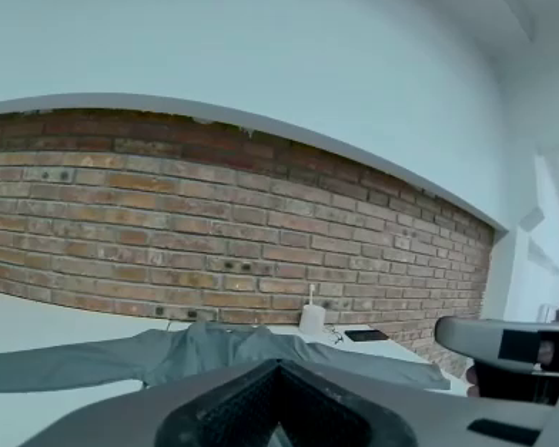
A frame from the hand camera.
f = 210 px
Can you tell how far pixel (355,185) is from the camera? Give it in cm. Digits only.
86.3
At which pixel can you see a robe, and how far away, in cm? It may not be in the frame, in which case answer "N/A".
(207,349), 49.0 centimetres
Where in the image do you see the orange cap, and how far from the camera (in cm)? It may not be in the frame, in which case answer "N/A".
N/A
